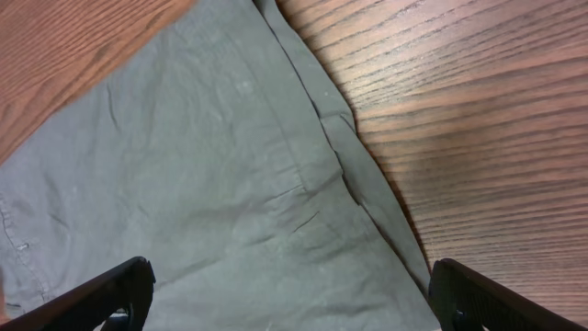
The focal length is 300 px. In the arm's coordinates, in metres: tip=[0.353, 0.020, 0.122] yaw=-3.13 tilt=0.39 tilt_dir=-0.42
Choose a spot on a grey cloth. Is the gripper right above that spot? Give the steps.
Grey cloth: at (200, 169)
Spot straight below the gripper: (357, 167)
Offset right in the picture ~ -0.138 m
Offset up in the picture ~ -0.017 m
Picture right, in the arm's axes = (cos(yaw), sin(yaw)) = (cos(-3.13), sin(-3.13)) = (-1.000, -0.012)
Picture up, in the arm's axes = (-sin(yaw), cos(yaw)) = (0.012, -1.000)
Move = offset right * picture right + offset up * picture up = -0.138 * (-1.000, -0.012) + (-0.017) * (0.012, -1.000) = (0.138, 0.019) m
Target = tip + move = (0.353, 0.020) + (0.138, 0.019) = (0.491, 0.039) m
Distance to move = sqrt(0.138**2 + 0.019**2) = 0.139 m
Lined up (within 0.02 m)? 0.139 >= 0.02, so no
